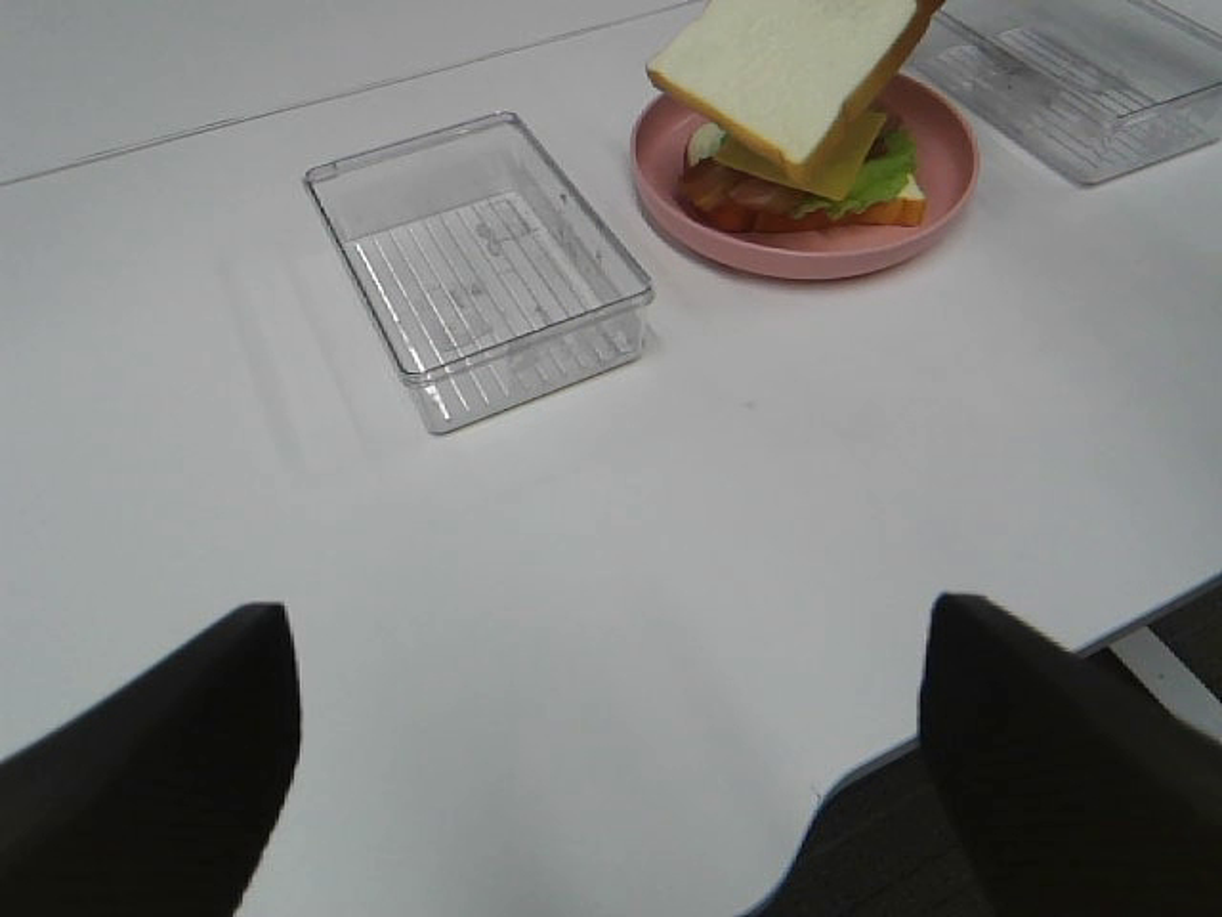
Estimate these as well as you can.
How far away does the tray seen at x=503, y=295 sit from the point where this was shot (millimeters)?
540 mm
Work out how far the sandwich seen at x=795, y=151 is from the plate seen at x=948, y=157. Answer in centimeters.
16.3 cm
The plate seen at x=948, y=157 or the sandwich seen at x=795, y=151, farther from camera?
the plate
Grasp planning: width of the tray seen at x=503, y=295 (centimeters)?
13.6 cm
